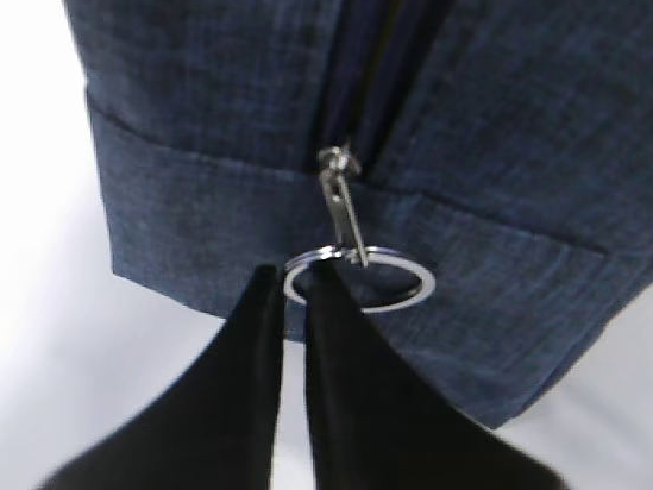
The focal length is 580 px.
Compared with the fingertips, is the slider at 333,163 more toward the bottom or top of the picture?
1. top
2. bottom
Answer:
1.
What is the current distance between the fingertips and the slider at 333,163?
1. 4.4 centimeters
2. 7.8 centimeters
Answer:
1.
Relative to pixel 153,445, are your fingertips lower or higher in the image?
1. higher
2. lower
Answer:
1.
